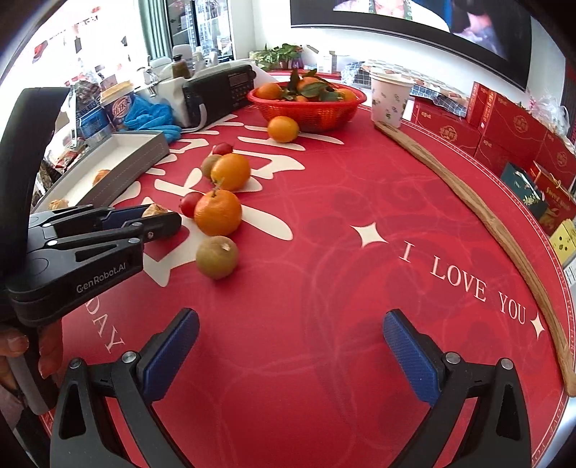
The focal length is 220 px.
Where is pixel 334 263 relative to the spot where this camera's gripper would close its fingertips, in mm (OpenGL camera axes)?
(28, 25, -13)

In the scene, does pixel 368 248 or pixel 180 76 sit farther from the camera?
pixel 180 76

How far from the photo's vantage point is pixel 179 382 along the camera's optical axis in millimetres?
97

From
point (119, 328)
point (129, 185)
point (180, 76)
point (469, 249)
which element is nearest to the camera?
point (119, 328)

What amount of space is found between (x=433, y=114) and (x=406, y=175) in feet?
3.648

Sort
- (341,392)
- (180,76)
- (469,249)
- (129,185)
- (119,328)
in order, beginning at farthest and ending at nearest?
1. (180,76)
2. (129,185)
3. (469,249)
4. (119,328)
5. (341,392)

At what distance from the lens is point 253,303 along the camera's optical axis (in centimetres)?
12.8

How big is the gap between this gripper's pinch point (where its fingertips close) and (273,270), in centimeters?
2.7

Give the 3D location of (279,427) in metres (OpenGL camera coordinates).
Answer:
(-0.005, -0.090, -0.084)

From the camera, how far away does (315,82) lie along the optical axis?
0.219 m

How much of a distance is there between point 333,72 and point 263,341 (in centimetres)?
181.8

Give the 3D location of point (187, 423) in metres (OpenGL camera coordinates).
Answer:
(-0.056, -0.096, -0.082)

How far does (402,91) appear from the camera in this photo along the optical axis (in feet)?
0.766

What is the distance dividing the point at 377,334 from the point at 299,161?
17.9cm

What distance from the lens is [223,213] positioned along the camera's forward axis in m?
0.141

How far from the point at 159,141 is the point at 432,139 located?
0.408 meters

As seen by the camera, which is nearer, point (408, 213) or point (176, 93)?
point (408, 213)

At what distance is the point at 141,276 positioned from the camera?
0.140 metres

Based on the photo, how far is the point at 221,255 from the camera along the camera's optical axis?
12.6 cm

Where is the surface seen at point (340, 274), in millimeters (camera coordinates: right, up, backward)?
(32, -18, -137)

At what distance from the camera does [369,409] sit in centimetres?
8.6

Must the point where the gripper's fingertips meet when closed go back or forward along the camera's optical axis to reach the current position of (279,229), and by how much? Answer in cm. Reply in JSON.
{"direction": "forward", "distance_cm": 3.4}

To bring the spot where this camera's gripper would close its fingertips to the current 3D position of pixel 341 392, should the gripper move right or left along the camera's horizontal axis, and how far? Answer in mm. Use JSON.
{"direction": "right", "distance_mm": 25}

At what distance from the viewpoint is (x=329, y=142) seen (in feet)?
0.810

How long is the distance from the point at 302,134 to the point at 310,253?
0.189 meters

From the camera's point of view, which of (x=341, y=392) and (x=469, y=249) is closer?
(x=341, y=392)

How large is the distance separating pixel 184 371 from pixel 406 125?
0.432 meters
